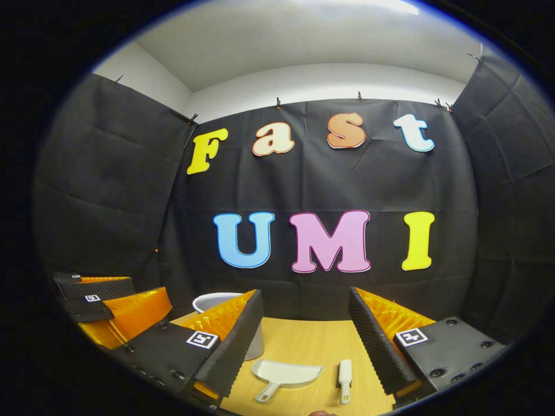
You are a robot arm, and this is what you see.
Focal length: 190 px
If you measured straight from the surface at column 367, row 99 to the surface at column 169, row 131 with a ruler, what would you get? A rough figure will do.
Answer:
1274mm
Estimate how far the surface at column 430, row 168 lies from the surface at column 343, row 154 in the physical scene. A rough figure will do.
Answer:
445mm
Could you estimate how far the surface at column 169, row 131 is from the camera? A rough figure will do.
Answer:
998mm
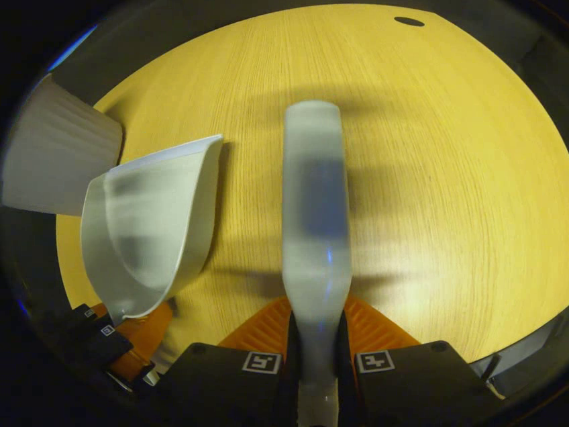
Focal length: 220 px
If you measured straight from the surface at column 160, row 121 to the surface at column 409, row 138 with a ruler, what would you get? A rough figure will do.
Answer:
277mm
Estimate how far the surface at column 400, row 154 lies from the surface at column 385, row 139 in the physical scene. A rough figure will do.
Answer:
18mm
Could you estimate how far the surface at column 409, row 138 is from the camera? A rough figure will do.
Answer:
139mm
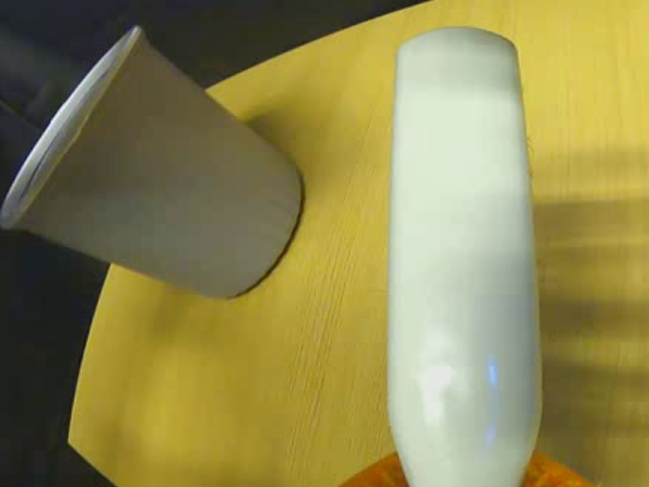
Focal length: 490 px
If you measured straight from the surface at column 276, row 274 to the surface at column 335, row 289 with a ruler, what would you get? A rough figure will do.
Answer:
61mm
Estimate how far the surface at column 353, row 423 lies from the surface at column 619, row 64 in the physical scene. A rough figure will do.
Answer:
311mm
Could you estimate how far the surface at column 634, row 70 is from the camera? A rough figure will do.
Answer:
236mm
